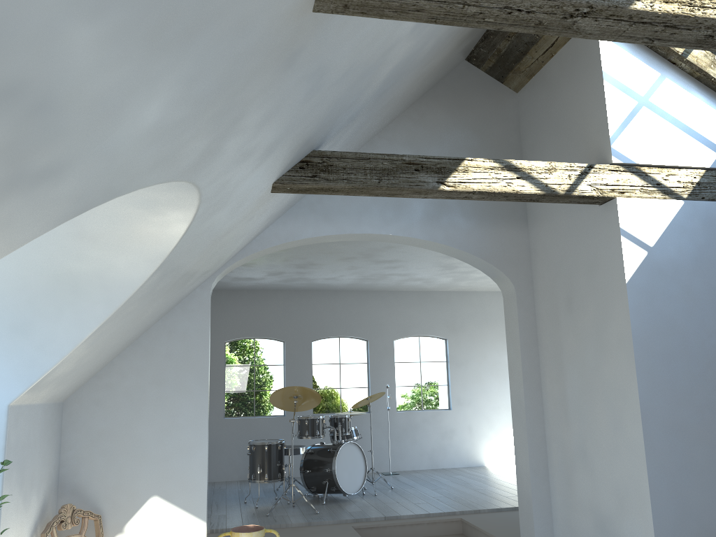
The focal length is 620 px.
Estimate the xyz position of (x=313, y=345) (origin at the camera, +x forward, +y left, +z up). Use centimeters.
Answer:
(1019, 73, -127)

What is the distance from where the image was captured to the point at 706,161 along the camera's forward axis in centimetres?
449

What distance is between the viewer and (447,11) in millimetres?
2103

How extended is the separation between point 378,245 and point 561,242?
255 cm

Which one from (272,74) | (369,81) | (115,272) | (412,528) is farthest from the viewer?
(412,528)

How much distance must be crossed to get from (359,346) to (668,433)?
21.8 feet

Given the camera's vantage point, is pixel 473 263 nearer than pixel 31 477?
No

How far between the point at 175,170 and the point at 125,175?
1.07 ft

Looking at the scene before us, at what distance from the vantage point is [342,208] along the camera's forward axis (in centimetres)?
519

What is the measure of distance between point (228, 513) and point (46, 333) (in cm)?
429

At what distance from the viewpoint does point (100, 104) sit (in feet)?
5.07

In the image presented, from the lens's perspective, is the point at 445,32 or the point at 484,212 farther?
the point at 484,212

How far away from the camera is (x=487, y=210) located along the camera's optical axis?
546 cm

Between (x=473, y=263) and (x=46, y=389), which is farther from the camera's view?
(x=473, y=263)

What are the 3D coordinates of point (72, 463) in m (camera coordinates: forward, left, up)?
(4.40, 2.03, -1.38)

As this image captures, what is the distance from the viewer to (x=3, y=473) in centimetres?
328

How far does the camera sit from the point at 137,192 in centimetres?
278

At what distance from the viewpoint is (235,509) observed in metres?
7.17

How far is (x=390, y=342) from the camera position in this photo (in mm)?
10366

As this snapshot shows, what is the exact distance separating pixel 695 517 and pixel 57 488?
4263mm

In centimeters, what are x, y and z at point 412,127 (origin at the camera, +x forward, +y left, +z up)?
(546, -48, 124)

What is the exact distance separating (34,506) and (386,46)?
3.43 metres

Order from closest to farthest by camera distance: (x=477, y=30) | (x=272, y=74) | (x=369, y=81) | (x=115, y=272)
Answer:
(x=272, y=74) < (x=115, y=272) < (x=369, y=81) < (x=477, y=30)
